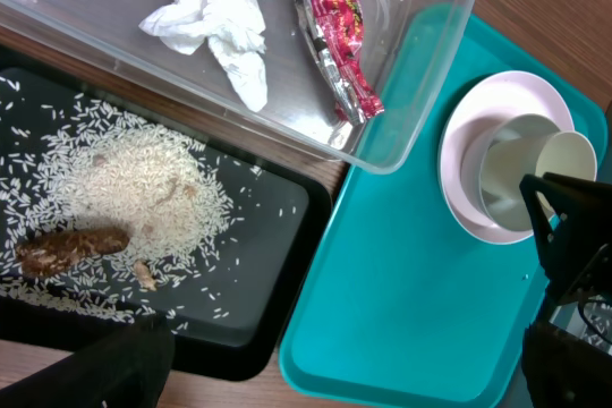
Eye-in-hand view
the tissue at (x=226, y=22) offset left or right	86 mm left.
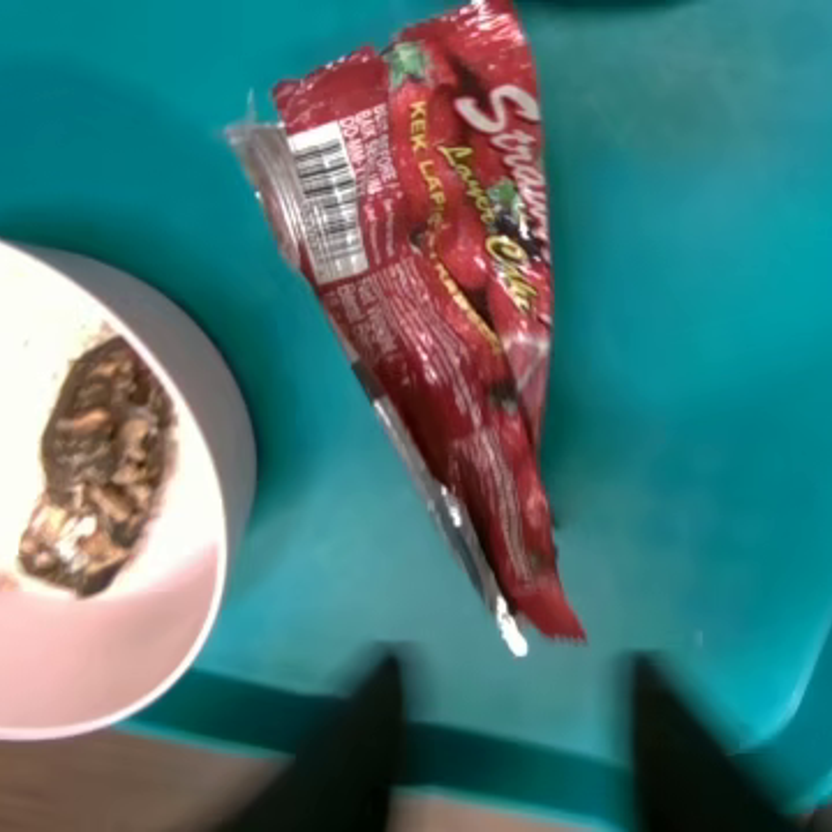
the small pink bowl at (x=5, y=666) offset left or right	132 mm left.
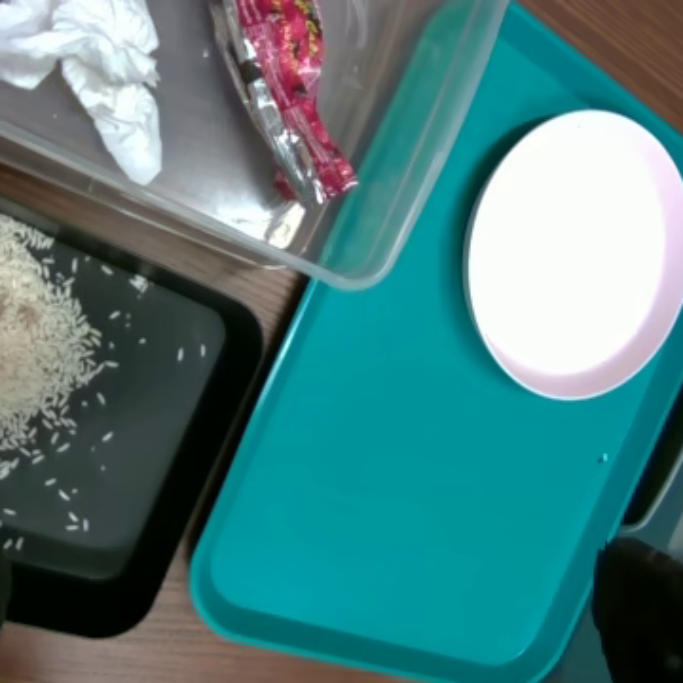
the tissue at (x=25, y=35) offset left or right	116 mm left.
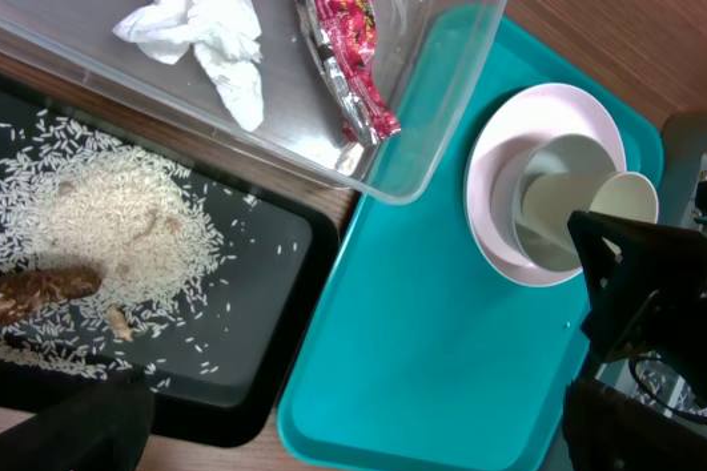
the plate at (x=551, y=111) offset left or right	177 mm right.
